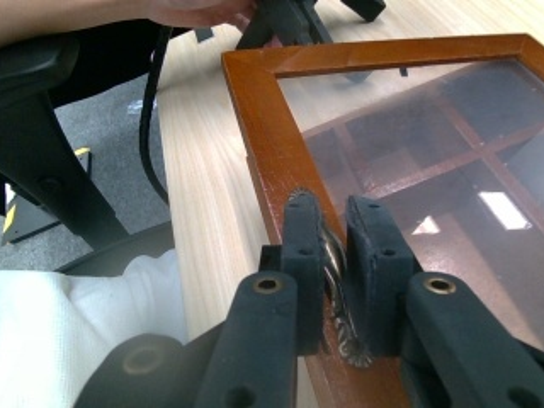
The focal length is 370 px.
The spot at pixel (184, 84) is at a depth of 41.6 cm.
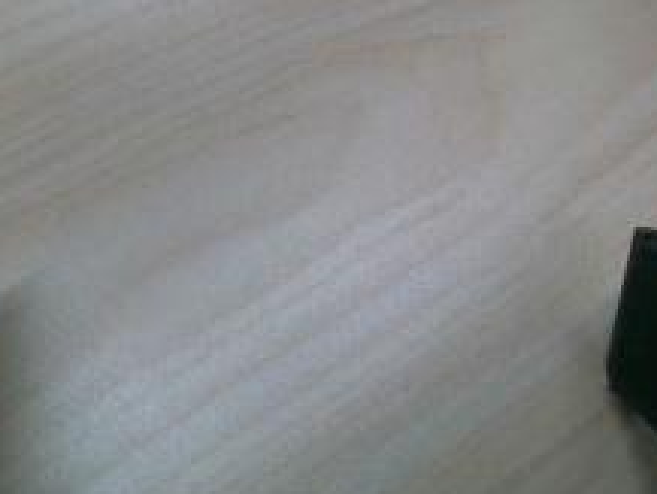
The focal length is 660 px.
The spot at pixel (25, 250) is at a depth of 11.7 cm.
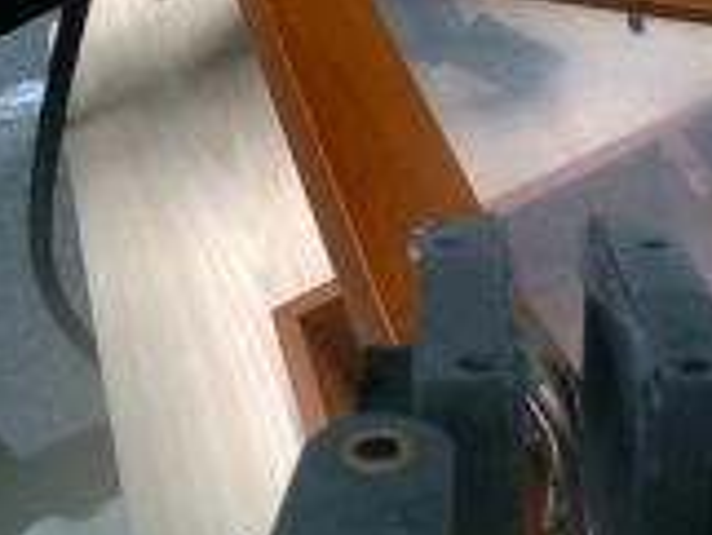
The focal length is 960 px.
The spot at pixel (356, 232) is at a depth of 16.8 cm.
